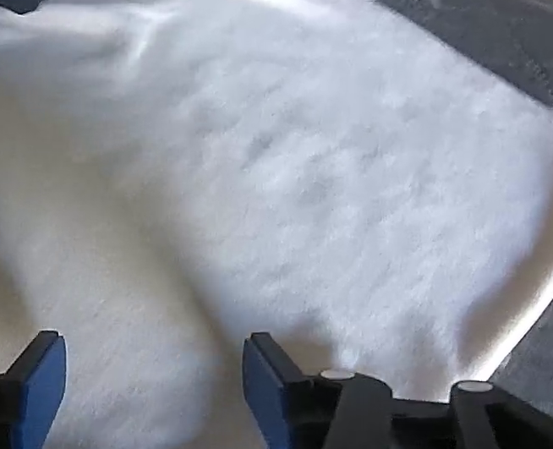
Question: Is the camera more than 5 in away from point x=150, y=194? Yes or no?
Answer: yes

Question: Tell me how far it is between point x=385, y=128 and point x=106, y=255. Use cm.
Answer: 12.8 cm

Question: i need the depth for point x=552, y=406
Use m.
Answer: 0.189 m

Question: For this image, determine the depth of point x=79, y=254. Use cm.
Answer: 19.6 cm

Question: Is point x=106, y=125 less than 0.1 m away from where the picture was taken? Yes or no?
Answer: no

